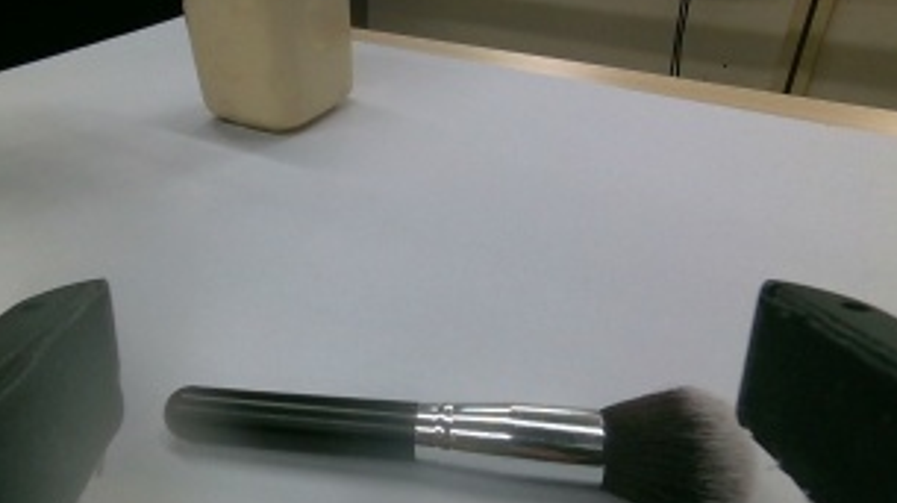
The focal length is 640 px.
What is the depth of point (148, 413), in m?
0.212
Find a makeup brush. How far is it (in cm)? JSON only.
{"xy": [663, 445], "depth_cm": 16.1}
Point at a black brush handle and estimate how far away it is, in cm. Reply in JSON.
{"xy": [280, 422], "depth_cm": 18.8}
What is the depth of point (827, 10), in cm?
119.4
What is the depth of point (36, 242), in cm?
30.7
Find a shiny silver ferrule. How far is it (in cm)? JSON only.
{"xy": [536, 439], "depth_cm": 17.3}
